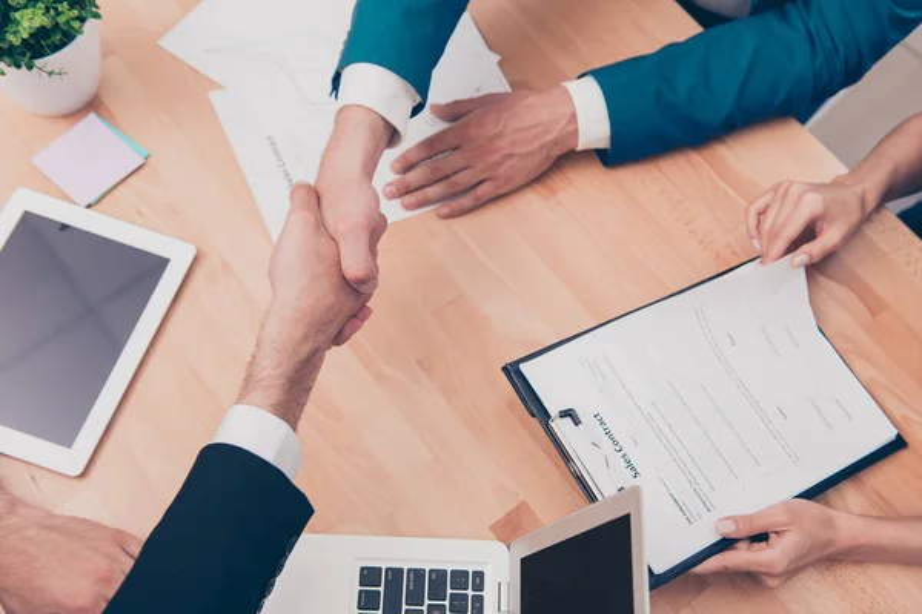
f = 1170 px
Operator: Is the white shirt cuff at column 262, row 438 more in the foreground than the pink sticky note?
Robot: Yes
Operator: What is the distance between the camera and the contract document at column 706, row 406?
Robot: Approximately 106.6 cm.
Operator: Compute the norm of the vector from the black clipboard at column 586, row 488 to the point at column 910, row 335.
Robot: Roughly 37.1 cm.
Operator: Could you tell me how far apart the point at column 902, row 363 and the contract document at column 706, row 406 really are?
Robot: About 21.3 cm apart.
